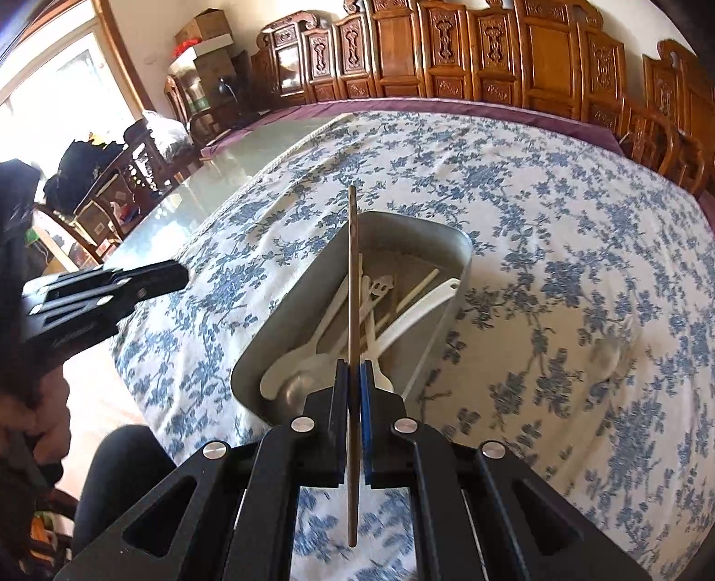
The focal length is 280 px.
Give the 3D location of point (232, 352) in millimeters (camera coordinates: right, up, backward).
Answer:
(-126, -62, -262)

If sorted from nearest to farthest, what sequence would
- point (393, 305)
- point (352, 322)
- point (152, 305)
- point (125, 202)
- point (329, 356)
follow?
1. point (352, 322)
2. point (329, 356)
3. point (393, 305)
4. point (152, 305)
5. point (125, 202)

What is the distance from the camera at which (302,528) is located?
15.2 centimetres

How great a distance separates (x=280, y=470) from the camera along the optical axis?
59mm

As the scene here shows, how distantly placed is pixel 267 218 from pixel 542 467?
0.445m

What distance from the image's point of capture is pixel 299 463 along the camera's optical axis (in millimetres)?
66

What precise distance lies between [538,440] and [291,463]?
191 millimetres

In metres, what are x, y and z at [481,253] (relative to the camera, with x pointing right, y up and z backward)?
(0.131, 0.040, -0.279)

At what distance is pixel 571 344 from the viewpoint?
7.60 inches

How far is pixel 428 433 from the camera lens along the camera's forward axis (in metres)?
0.073

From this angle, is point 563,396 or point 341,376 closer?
point 341,376

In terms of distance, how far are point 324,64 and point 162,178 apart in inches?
42.32

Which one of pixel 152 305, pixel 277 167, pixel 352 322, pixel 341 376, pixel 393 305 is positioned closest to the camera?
pixel 341 376

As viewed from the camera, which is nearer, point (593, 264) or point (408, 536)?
point (408, 536)

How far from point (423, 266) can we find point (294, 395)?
0.561ft

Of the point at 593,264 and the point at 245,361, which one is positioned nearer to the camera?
the point at 245,361

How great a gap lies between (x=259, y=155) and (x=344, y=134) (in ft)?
0.742

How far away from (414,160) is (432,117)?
0.789 feet

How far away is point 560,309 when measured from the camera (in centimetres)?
21.5

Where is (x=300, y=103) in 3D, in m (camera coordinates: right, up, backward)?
(-0.340, 1.143, -1.426)

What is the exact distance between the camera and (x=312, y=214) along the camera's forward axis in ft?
1.268

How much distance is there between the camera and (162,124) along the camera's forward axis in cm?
133.2

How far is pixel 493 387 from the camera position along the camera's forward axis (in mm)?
193
